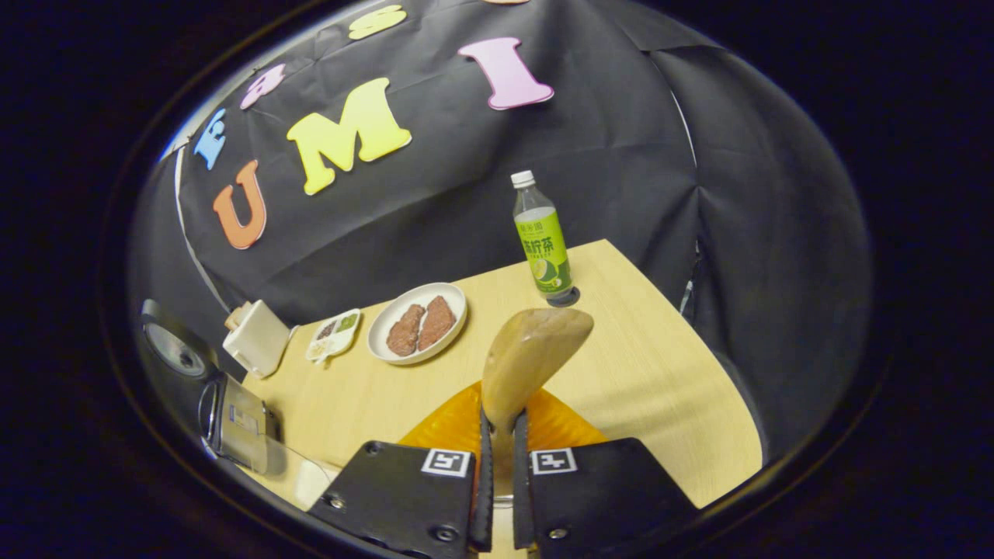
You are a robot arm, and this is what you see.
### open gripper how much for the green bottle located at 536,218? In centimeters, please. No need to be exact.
6 cm or so.

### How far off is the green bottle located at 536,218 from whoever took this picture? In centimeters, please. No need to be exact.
Estimated at 31 cm.

